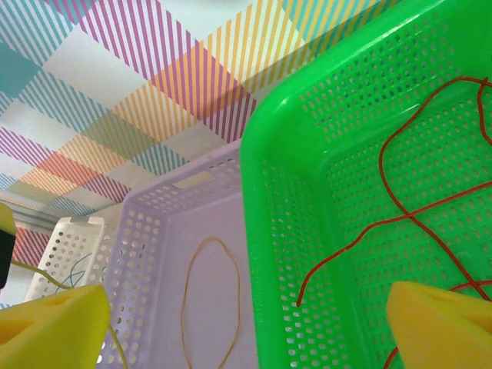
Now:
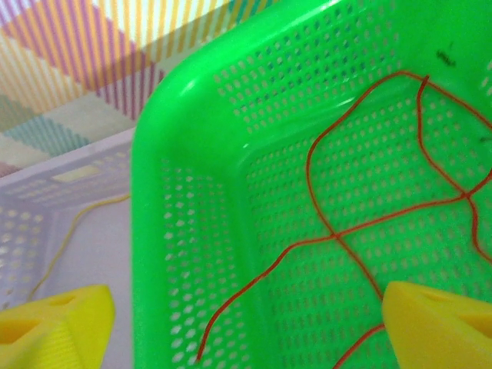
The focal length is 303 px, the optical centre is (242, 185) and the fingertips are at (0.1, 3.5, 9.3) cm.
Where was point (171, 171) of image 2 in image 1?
[269, 169]
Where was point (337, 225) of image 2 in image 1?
[410, 207]
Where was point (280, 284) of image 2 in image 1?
[361, 259]
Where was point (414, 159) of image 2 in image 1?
[479, 147]
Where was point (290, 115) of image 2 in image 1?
[362, 124]
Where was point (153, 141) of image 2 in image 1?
[255, 146]
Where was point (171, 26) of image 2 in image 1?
[265, 64]
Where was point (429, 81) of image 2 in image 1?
[488, 82]
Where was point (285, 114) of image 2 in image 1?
[358, 123]
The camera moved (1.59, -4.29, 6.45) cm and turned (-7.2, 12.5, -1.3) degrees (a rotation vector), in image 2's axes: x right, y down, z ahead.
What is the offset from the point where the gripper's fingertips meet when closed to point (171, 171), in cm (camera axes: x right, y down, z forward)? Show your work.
Match in image 1: (269, 169)
Lens distortion: small
Corrected for the turn = (269, 169) rotated by (7.2, -12.5, 1.3) degrees = (203, 130)
Parallax in y = 130 − 171 = -41 px
Pixels from centre = 130 − 185 = -55 px
Depth = (focal length × move down − pixels from centre × move ahead) ÷ parallax = (303 × (-4.29) − (-55) × 6.45) ÷ (-41) = (-1299.87 − (-354.75)) ÷ (-41) = -945.12 ÷ (-41) = 23.1 cm
Right of the camera = (x − centre x) × depth ÷ focal length = (171 − 242) × 23.1 ÷ 303 = -5.4 cm
Down from the camera = (y − centre y) × depth ÷ focal length = (171 − 185) × 23.1 ÷ 303 = -1.1 cm
Offset = (right, down, depth) − fingertips = (-5.4, -1.1, 23.1) − (0.1, 3.5, 9.3) = (-5.5, -4.6, 13.8) cm
Between the fingers? no
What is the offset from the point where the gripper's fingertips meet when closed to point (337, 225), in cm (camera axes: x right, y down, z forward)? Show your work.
Match in image 1: (410, 207)
Lens distortion: small
Corrected for the turn = (410, 207) rotated by (7.2, -12.5, 1.3) degrees = (331, 171)
Parallax in y = 171 − 225 = -54 px
Pixels from centre = 171 − 185 = -14 px
Depth = (focal length × move down − pixels from centre × move ahead) ÷ parallax = (303 × (-4.29) − (-14) × 6.45) ÷ (-54) = (-1299.87 − (-90.3)) ÷ (-54) = -1209.57 ÷ (-54) = 22.4 cm
Right of the camera = (x − centre x) × depth ÷ focal length = (337 − 242) × 22.4 ÷ 303 = 7.0 cm
Down from the camera = (y − centre y) × depth ÷ focal length = (225 − 185) × 22.4 ÷ 303 = 3.0 cm
Offset = (right, down, depth) − fingertips = (7.0, 3.0, 22.4) − (0.1, 3.5, 9.3) = (6.9, -0.5, 13.1) cm
Between the fingers? no
